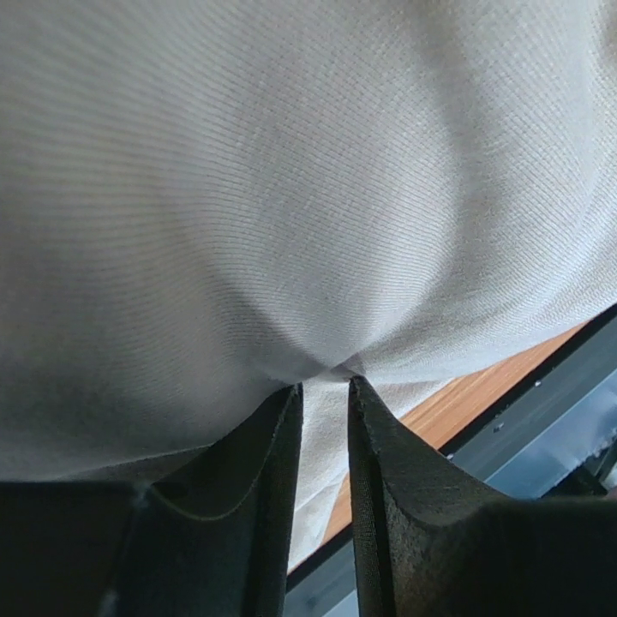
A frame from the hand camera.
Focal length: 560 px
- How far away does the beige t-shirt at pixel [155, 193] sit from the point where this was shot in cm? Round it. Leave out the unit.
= 9
